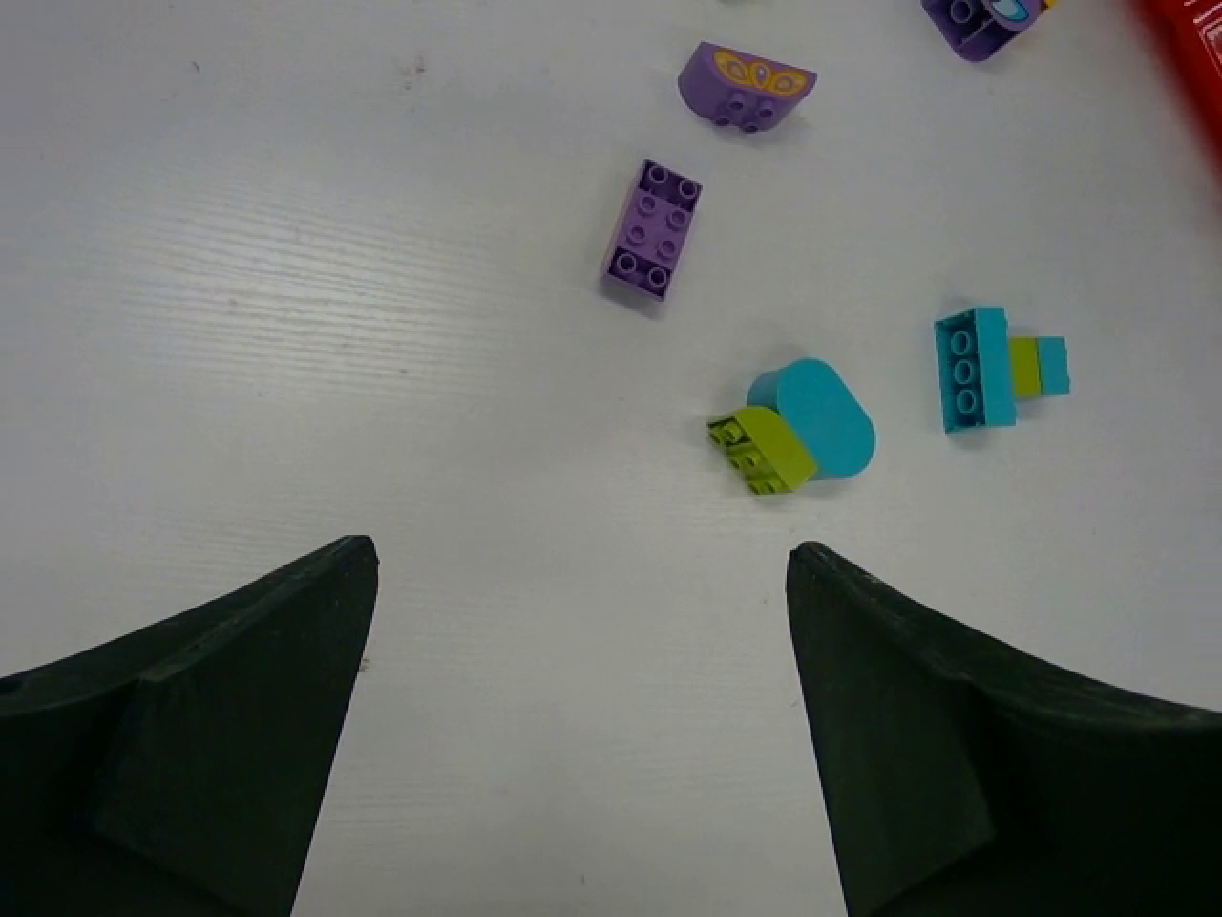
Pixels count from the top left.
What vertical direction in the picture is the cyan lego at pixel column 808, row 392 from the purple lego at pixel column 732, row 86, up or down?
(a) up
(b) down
b
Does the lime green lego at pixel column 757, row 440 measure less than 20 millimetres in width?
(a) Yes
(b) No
b
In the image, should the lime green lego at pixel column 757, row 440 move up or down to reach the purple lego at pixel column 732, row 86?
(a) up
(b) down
a
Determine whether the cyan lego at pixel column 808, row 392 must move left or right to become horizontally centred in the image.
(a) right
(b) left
b
